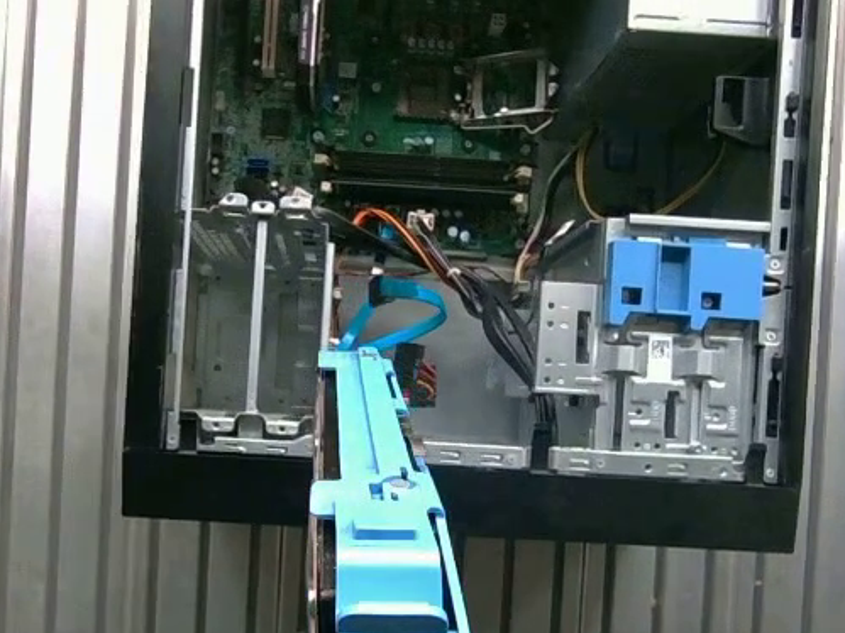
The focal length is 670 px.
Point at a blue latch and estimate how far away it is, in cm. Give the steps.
Position in the image: (695, 280)
Edge pixels: (609, 280), (763, 287)
Apparent span = sqrt((763 - 609)^2 + (287 - 280)^2) = 154 px
True span: about 8.2 cm
Depth = focal length * true span / apparent span = 670 * 8.2 / 154 = 35.7 cm
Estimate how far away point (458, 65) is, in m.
0.504
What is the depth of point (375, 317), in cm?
52.4
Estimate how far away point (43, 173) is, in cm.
52.5
